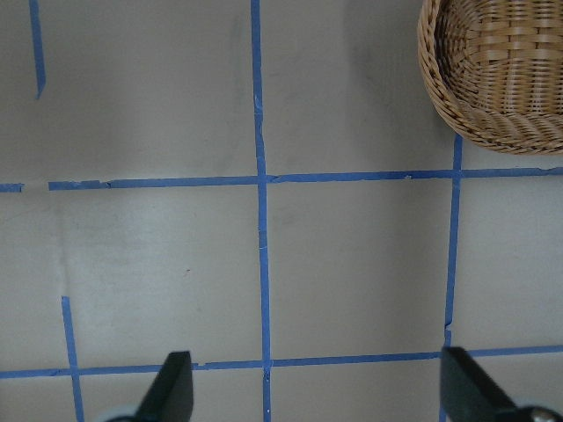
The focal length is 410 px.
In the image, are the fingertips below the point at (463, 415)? No.
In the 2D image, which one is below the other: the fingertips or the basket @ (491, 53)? The fingertips.
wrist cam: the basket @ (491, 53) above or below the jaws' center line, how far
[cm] 20.1 centimetres up.
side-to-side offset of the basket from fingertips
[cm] 22.0 centimetres to the right.
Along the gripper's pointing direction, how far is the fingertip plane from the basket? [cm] 32.2 centimetres.
